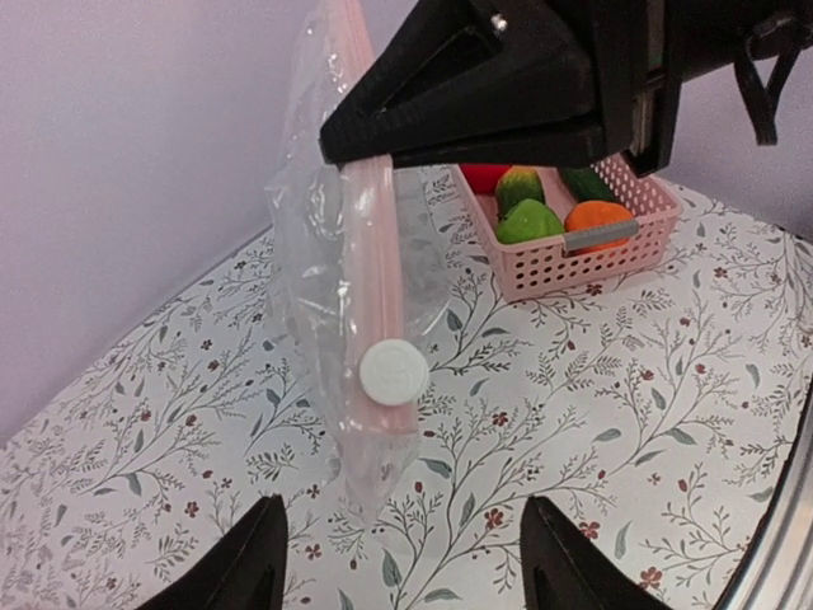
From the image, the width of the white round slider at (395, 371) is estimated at 1.7 centimetres.
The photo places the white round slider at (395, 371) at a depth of 10.1 centimetres.
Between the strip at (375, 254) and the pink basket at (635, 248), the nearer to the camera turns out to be the strip.
